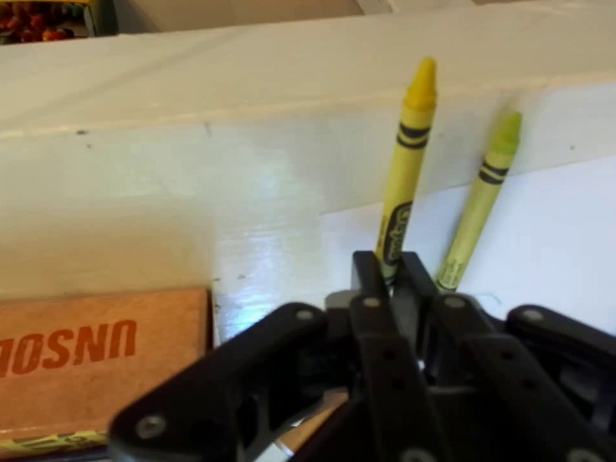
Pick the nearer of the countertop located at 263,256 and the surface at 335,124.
The surface at 335,124.
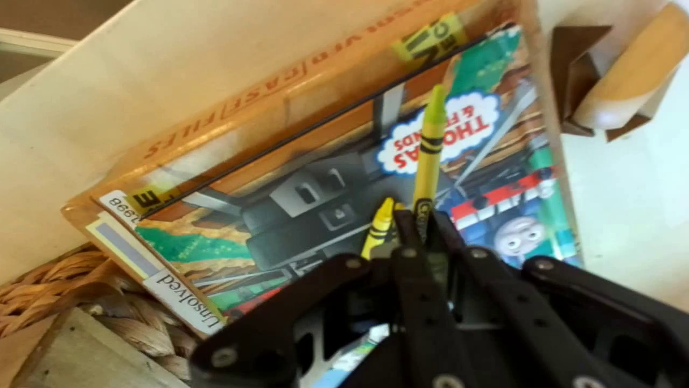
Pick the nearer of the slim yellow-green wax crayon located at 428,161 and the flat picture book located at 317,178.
The slim yellow-green wax crayon.
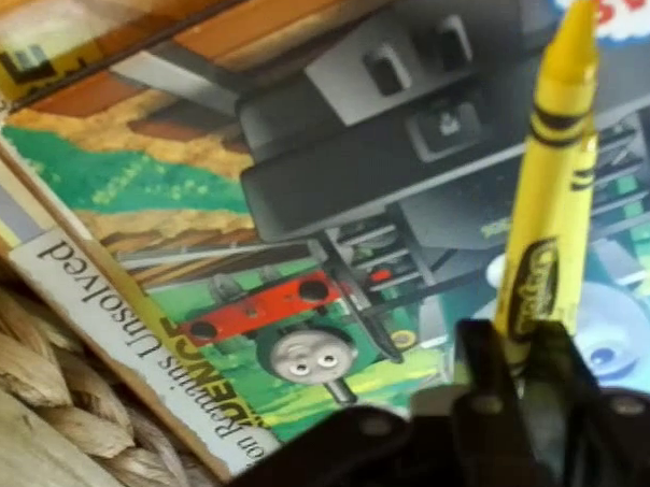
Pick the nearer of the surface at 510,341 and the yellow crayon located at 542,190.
The yellow crayon located at 542,190.
